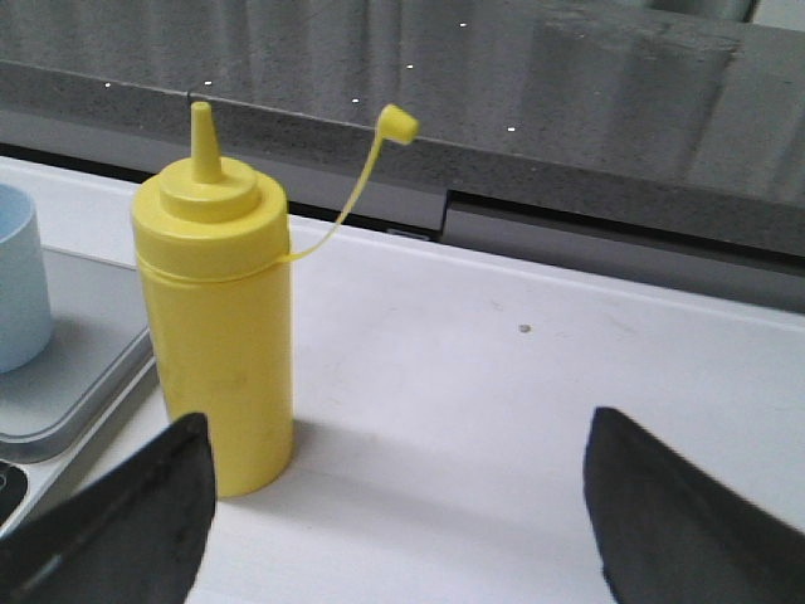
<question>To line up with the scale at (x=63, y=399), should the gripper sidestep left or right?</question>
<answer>left</answer>
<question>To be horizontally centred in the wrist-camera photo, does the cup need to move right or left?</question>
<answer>right</answer>
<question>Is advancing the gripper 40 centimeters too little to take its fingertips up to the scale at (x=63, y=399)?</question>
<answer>no</answer>
